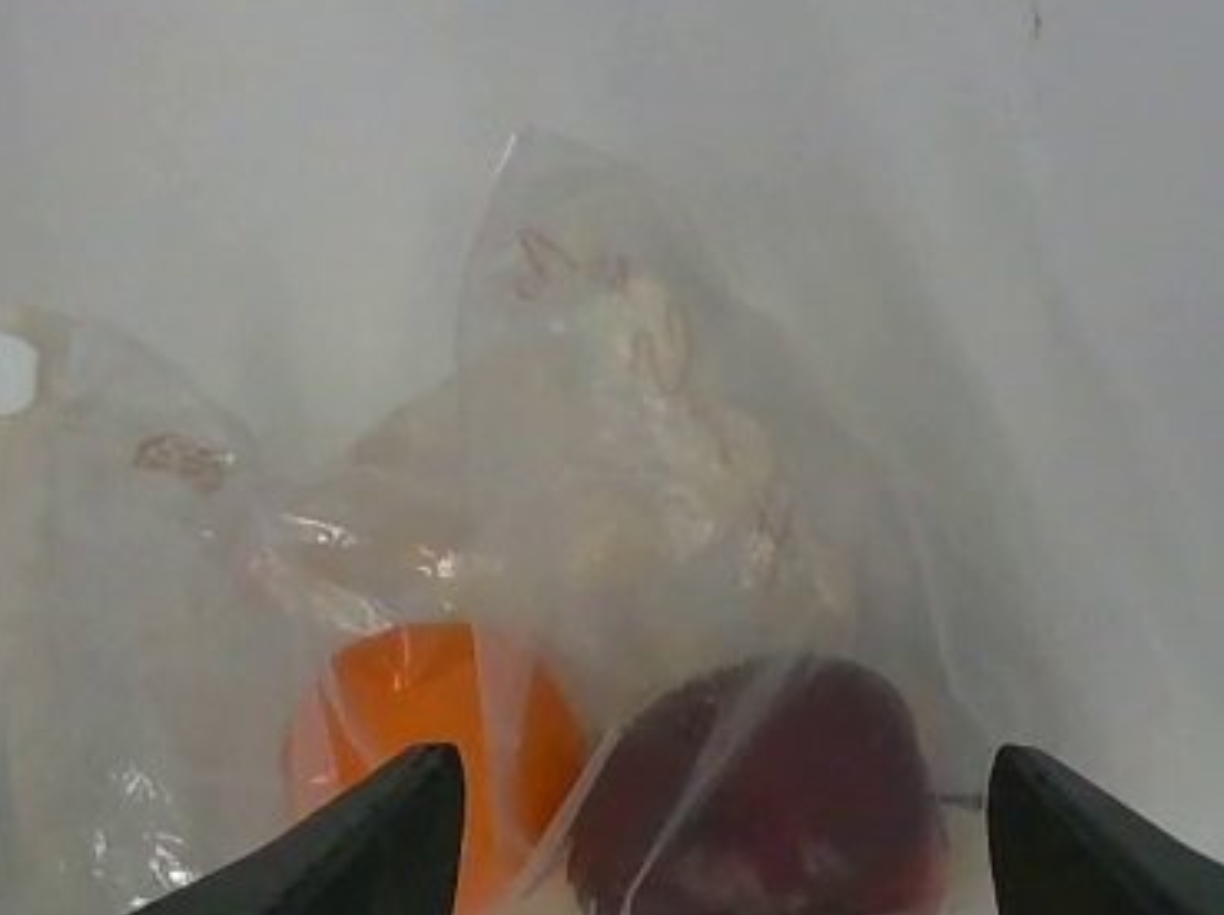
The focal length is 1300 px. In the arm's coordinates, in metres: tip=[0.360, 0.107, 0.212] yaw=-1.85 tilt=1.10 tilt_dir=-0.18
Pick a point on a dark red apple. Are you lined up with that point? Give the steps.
Dark red apple: pixel (757, 837)
Where the gripper would land, going straight down: (861, 835)
Error right in the image ~ -0.022 m
Error up in the image ~ -0.001 m
Image right, in the arm's axes = (cos(yaw), sin(yaw)) = (cos(-1.85), sin(-1.85)) = (-0.276, -0.961)
Image up, in the arm's axes = (-sin(yaw), cos(yaw)) = (0.961, -0.276)
Move = error right * image right + error up * image up = -0.022 * (-0.276, -0.961) + (-0.001) * (0.961, -0.276) = (0.005, 0.021) m
New position = tip + move = (0.360, 0.107) + (0.005, 0.021) = (0.365, 0.128) m
Distance to move = sqrt(0.005**2 + 0.021**2) = 0.022 m
Lined up (within 0.02 m)? 0.022 >= 0.02, so no
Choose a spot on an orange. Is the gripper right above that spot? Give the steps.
Orange: pixel (462, 687)
Where the gripper would land, going straight down: (861, 835)
Error right in the image ~ -0.092 m
Error up in the image ~ 0.036 m
Image right, in the arm's axes = (cos(yaw), sin(yaw)) = (cos(-1.85), sin(-1.85)) = (-0.276, -0.961)
Image up, in the arm's axes = (-sin(yaw), cos(yaw)) = (0.961, -0.276)
Move = error right * image right + error up * image up = -0.092 * (-0.276, -0.961) + 0.036 * (0.961, -0.276) = (0.060, 0.078) m
New position = tip + move = (0.360, 0.107) + (0.060, 0.078) = (0.420, 0.185) m
Distance to move = sqrt(0.060**2 + 0.078**2) = 0.098 m
Lined up (within 0.02 m)? 0.098 >= 0.02, so no
